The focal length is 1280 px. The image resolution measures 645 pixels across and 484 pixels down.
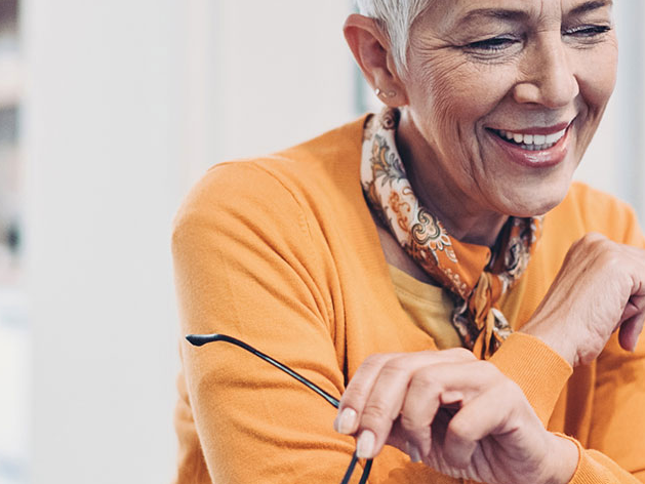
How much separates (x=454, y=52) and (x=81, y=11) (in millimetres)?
1346

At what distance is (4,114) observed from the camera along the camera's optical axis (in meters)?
5.10

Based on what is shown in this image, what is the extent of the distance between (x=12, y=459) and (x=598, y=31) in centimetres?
307

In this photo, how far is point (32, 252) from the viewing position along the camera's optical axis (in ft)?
7.58

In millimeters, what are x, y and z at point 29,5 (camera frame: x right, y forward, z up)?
(-548, 2396, 442)

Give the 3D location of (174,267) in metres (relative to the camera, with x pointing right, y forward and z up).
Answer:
(-0.13, 1.09, -0.02)

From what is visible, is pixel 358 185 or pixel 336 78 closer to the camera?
pixel 358 185

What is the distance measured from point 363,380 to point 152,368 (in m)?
1.46

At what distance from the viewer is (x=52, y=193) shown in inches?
91.1

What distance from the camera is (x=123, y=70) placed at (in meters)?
2.23

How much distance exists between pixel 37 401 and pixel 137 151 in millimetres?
474

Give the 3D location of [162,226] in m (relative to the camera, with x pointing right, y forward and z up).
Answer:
(-0.27, 2.18, 0.03)

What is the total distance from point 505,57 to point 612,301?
8.8 inches

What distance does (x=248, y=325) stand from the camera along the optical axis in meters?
1.03

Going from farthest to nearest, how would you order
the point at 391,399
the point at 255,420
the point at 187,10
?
the point at 187,10 → the point at 255,420 → the point at 391,399

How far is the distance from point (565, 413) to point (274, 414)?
0.38m

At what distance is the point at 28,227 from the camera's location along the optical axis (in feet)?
7.72

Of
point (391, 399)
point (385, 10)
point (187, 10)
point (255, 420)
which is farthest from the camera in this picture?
point (187, 10)

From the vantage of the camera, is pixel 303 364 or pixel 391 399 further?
pixel 303 364

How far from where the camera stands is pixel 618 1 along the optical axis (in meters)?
2.44

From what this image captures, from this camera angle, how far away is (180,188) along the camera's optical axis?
212 cm

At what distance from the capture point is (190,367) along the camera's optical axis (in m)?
1.02

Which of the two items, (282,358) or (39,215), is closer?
(282,358)
